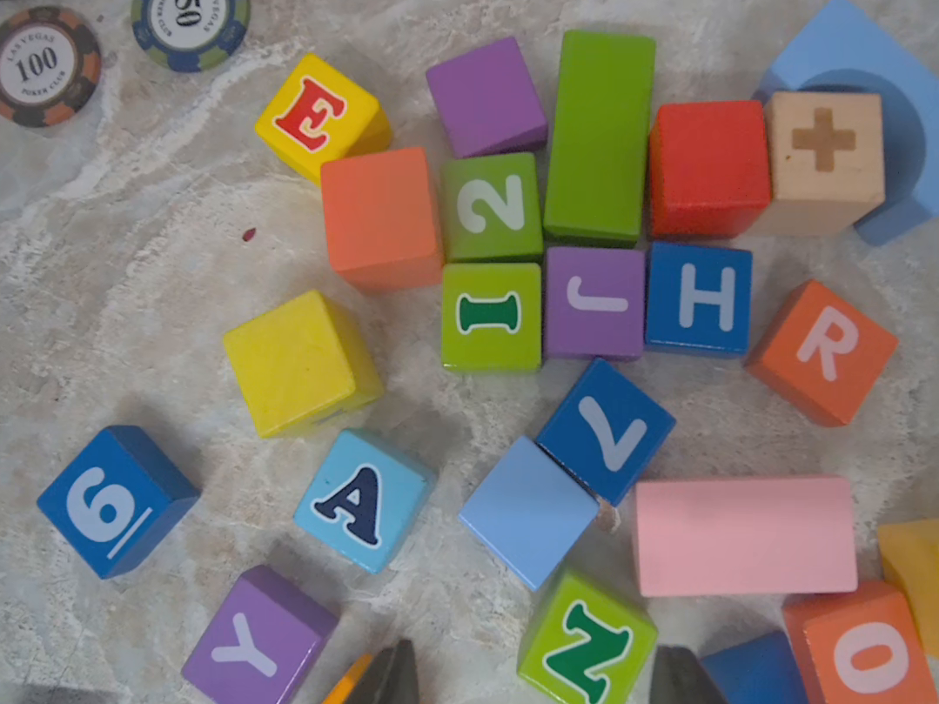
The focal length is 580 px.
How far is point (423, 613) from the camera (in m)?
0.180
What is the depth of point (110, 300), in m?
0.196
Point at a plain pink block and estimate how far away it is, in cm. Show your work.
Pixel: (723, 535)
Endpoints: (636, 538), (853, 534)
Size in the image = √((853 − 636)² + (538 − 534)²) = 217 px
Real size ≈ 6.1 cm
Depth = focal length × real size / size in the image = 580 × 6.1 / 217 = 16.3 cm
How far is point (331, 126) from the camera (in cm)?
18.0
